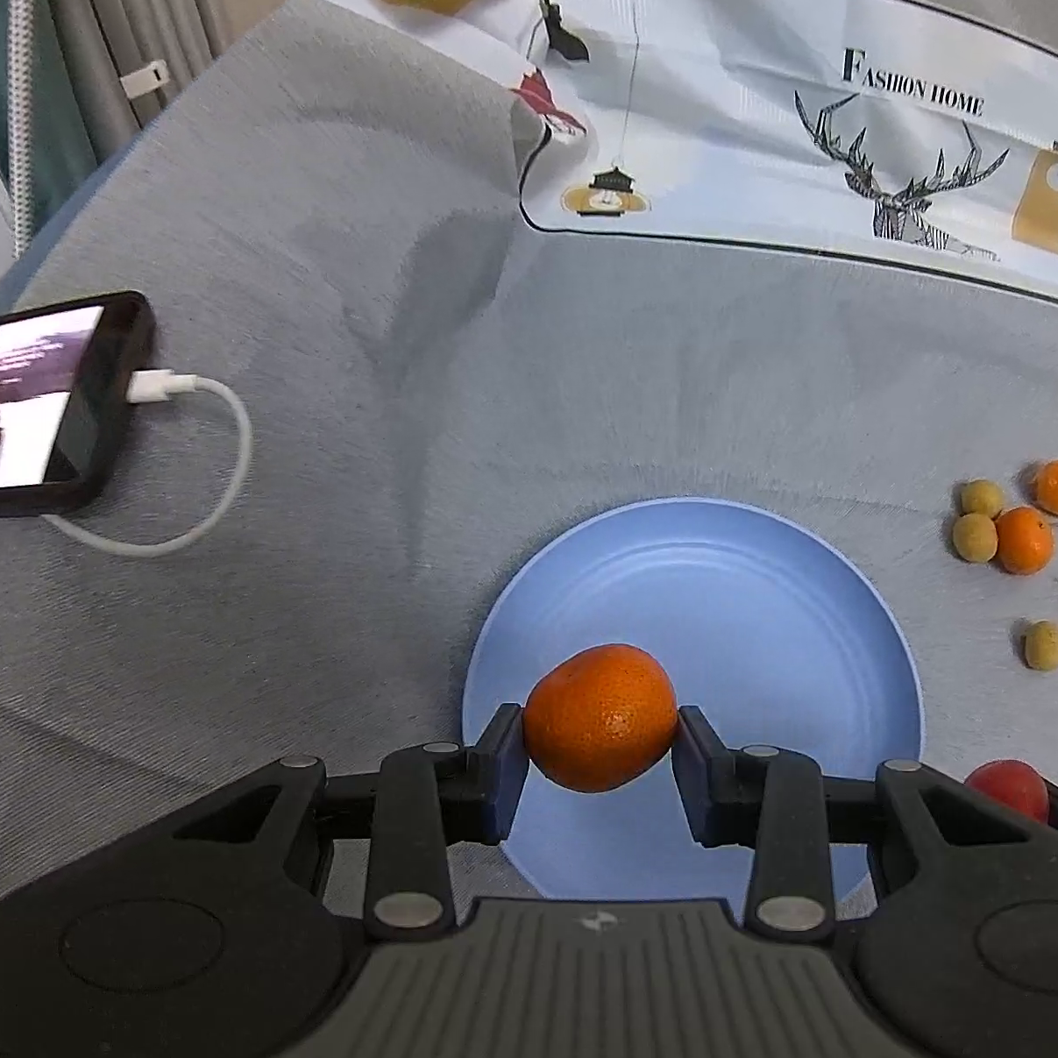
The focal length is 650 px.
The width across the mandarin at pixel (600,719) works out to 3.4 centimetres.
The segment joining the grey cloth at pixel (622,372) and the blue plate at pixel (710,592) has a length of 13.9 centimetres.
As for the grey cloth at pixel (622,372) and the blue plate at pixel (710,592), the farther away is the grey cloth.
